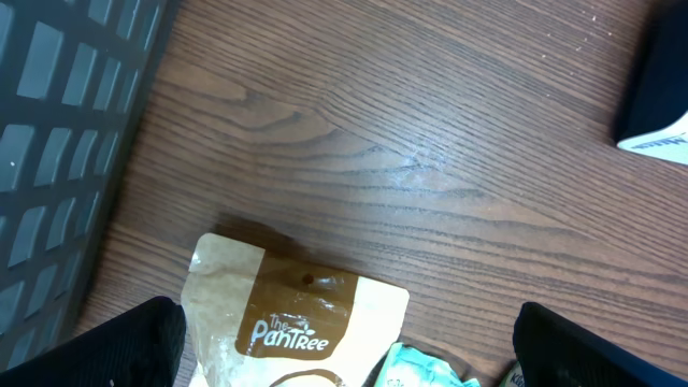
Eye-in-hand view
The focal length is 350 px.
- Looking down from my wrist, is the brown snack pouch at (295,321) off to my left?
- Yes
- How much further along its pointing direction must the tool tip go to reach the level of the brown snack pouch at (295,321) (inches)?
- Approximately 3.8 in.
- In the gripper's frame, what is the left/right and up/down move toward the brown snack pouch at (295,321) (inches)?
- Left by 1.3 in and down by 4.0 in.
